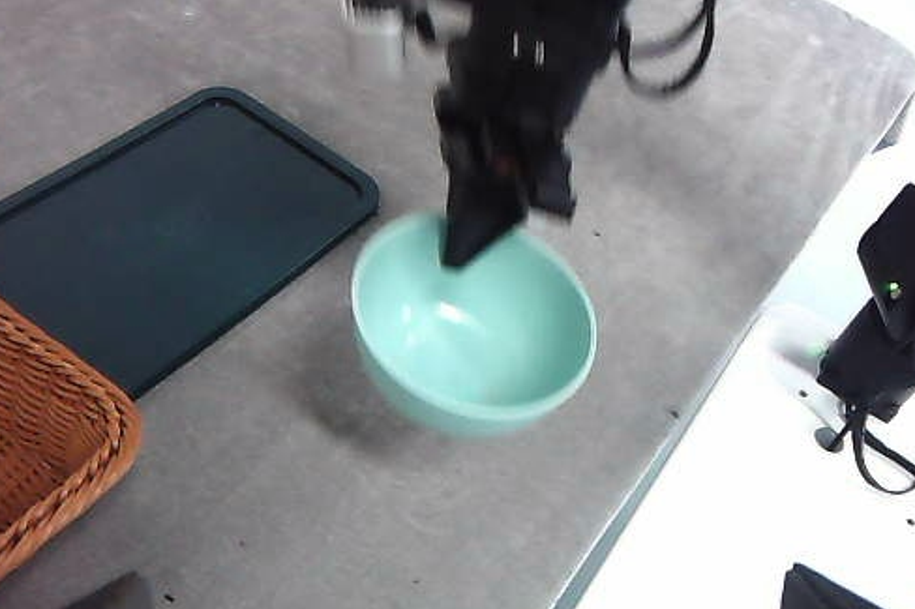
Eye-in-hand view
**Question:** If one sentence says the wicker basket near (x=27, y=445) is not left of centre and another says the wicker basket near (x=27, y=445) is not right of centre, which sentence is wrong, the second or the first?
(A) the first (B) the second
**Answer:** (A)

**Question:** Between saying the wicker basket near (x=27, y=445) is on the photo's right and saying it is on the photo's left, which is accurate, the first or the second?
(A) the second (B) the first
**Answer:** (A)

